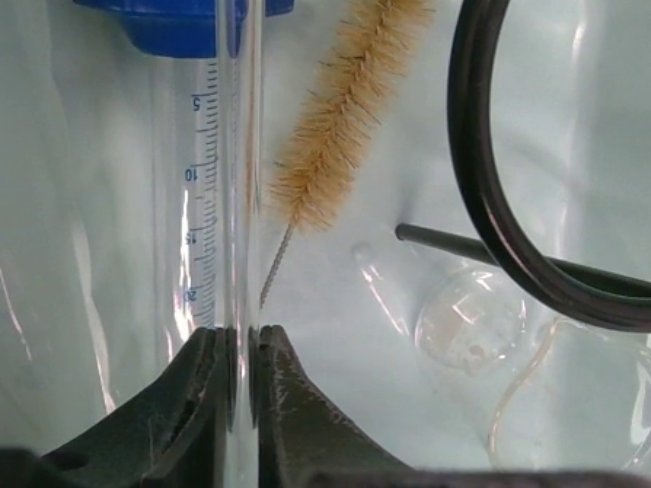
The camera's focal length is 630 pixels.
What is the depth gap between the gripper fingertips and the bristle brush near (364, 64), along the approach direction only?
Options: 9.5 cm | 4.7 cm | 2.4 cm
9.5 cm
I need to center on the bristle brush. Shift left or right?
Options: right | left
right
